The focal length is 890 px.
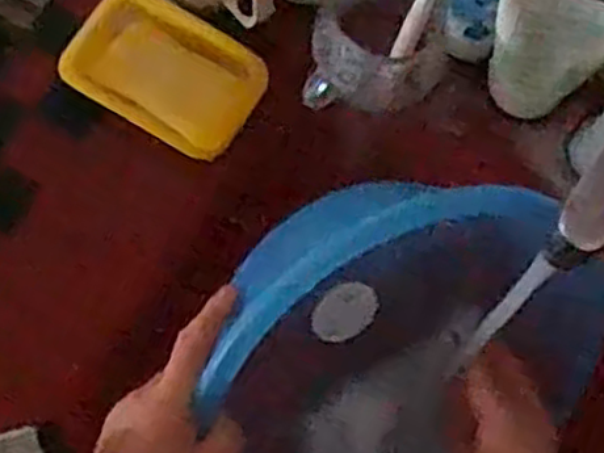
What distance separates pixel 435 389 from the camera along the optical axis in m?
0.638

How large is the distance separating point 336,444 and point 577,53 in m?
0.313

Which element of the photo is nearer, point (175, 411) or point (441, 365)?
point (175, 411)

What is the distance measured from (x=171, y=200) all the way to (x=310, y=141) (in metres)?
0.109

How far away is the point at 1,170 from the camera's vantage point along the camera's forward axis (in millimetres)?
616

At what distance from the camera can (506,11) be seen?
1.774ft

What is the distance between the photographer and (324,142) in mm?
654

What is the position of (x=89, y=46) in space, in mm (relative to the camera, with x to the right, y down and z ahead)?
(-145, -123, 617)

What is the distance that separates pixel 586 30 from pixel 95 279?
361 millimetres

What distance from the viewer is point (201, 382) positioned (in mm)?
475

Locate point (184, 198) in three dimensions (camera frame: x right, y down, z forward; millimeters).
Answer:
(-81, -19, 623)

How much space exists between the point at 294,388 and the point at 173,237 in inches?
5.31

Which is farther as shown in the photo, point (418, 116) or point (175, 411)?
point (418, 116)

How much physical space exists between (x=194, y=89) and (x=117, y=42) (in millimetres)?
63

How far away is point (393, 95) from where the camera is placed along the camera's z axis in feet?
2.003

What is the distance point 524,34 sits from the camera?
0.554 metres

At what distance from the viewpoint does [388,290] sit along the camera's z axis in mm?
629

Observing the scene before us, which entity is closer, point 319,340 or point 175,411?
point 175,411

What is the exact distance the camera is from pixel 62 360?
0.610 meters

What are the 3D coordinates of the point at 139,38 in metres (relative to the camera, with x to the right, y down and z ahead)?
(-0.112, -0.130, 0.624)

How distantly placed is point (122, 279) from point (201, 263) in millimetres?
55
